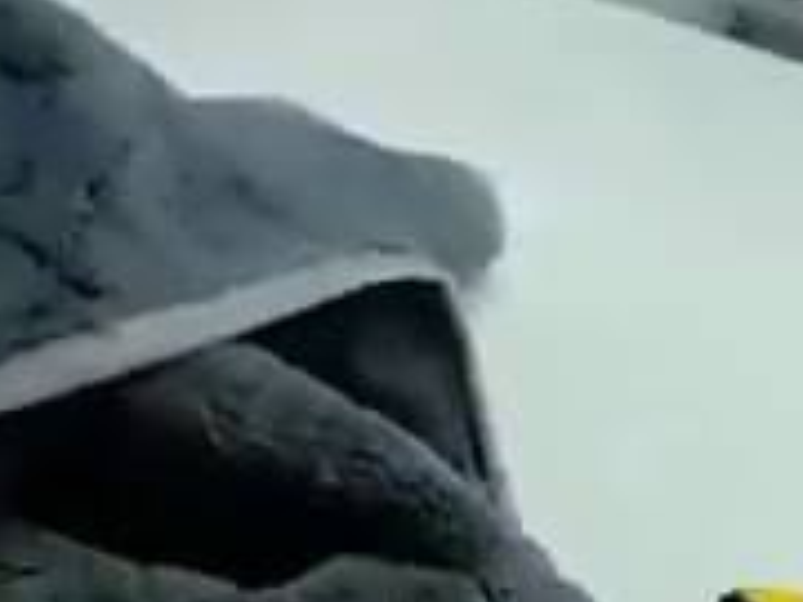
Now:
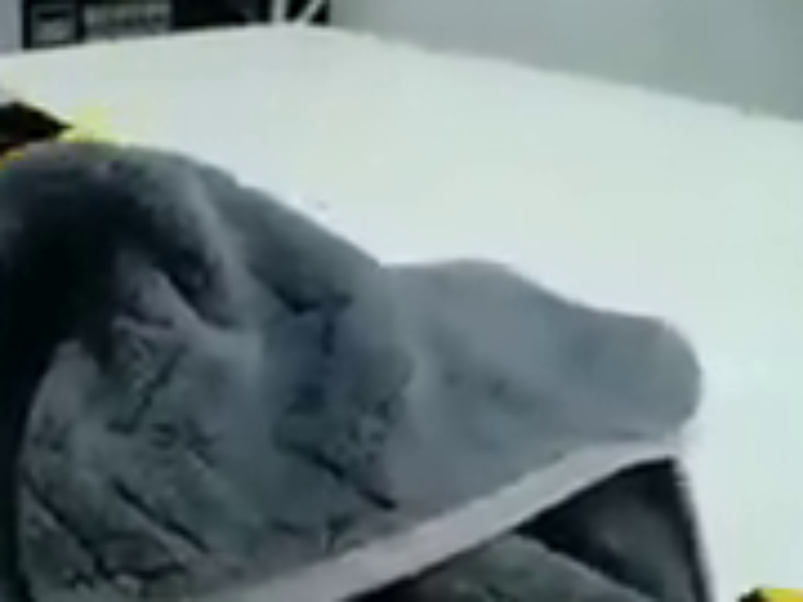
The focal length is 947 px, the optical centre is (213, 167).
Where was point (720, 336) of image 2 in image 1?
[530, 188]
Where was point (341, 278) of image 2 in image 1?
[62, 46]
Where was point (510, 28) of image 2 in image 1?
out of view
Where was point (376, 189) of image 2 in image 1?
[189, 32]
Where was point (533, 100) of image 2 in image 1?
out of view
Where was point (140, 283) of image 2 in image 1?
out of view
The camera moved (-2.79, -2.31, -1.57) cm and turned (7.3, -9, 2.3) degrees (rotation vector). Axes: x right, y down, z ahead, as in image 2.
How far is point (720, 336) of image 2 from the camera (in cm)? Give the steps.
In image 1: (530, 188)
Lens distortion: too large to triangulate
Depth by eye ≈ 37.1 cm
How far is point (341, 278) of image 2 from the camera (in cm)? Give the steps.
In image 1: (62, 46)
Lens distortion: small
Without the rotation = (62, 46) rotated by (-7.3, 9, -2.3) degrees = (211, 171)
Parallax in x = 211 − 341 = -130 px
Pixels from centre = 211 − 213 = -2 px
Depth = (focal length × move right − pixels from centre × move ahead) / parallax = (947 × (-2.79) − (-2) × (-1.57)) / (-130) = (-2642.13 − 3.14) / (-130) = -2645.27 / (-130) = 20.3 cm
